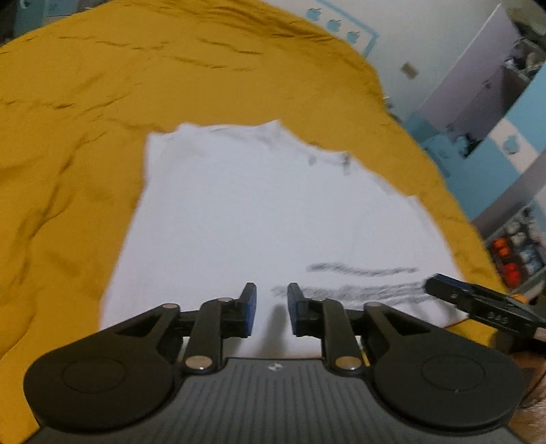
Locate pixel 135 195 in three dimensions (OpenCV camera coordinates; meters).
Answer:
(-0.136, -0.034, 0.220)

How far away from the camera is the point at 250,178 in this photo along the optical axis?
1.008 feet

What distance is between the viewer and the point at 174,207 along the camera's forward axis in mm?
228

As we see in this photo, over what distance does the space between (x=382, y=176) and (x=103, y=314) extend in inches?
22.48

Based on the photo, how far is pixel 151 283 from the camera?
0.556 ft

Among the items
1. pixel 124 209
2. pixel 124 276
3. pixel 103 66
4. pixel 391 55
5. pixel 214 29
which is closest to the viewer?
pixel 124 276

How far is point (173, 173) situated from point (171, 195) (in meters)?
0.033

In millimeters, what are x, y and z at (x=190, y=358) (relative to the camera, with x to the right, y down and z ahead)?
(-24, 36, 64)

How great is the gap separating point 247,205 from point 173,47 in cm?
59.1

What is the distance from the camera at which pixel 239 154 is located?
0.330m

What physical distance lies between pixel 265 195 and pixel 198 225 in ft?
0.324

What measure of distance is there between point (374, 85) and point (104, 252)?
1.778 meters

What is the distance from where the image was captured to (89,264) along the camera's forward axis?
158mm

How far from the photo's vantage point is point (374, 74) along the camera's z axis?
149.7 cm

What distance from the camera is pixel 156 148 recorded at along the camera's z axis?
267 millimetres

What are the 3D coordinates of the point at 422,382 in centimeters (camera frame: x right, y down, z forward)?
(3.7, 3.8, 4.8)

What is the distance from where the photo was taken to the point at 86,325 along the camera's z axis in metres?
0.131

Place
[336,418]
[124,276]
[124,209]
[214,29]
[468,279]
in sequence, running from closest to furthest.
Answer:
[336,418], [124,276], [124,209], [468,279], [214,29]

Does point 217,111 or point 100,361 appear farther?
point 217,111

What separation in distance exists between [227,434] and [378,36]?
7.615ft

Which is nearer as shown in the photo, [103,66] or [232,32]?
[103,66]

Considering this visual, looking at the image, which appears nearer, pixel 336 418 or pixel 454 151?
pixel 336 418

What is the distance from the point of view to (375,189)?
44.7 centimetres
